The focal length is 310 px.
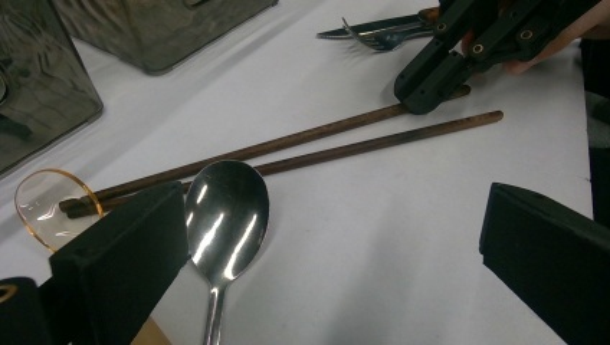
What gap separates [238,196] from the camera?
0.442 ft

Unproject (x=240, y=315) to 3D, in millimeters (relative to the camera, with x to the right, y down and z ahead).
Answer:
(-25, 55, 121)

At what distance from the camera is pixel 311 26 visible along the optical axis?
26.5 cm

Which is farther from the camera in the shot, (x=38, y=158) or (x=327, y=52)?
(x=327, y=52)

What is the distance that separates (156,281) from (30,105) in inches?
5.04

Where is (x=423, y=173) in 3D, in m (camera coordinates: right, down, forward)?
(0.067, 0.000, 0.176)

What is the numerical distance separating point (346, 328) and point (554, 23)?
18.1cm

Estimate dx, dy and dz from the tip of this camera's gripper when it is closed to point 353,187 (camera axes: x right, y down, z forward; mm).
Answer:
(16, 0, 51)

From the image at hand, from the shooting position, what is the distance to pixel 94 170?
0.155m

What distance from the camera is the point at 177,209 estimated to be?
80 millimetres

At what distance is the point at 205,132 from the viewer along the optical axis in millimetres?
178

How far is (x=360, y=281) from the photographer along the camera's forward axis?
0.440 feet

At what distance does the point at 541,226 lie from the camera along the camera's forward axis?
0.214ft

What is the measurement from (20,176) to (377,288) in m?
0.174

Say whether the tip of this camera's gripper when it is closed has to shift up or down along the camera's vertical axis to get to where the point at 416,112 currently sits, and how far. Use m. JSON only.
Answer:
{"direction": "up", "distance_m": 0.045}

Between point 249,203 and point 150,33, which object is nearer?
point 249,203

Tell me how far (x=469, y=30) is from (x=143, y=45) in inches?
7.99

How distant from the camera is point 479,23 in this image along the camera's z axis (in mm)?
196

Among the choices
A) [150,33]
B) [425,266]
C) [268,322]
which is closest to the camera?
[268,322]

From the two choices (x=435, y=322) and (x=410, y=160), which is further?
(x=410, y=160)

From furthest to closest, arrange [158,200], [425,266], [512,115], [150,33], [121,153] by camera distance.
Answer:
[512,115] → [150,33] → [121,153] → [425,266] → [158,200]

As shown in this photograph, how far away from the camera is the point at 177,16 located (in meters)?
0.194

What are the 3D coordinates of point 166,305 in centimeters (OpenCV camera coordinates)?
(-5.4, 5.1, 12.0)

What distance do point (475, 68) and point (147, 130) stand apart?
0.624ft

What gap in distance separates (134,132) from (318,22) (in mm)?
181

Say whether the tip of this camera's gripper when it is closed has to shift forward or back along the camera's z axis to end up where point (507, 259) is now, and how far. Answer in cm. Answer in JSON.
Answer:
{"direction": "back", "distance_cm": 3.9}

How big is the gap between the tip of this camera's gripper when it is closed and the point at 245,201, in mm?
41
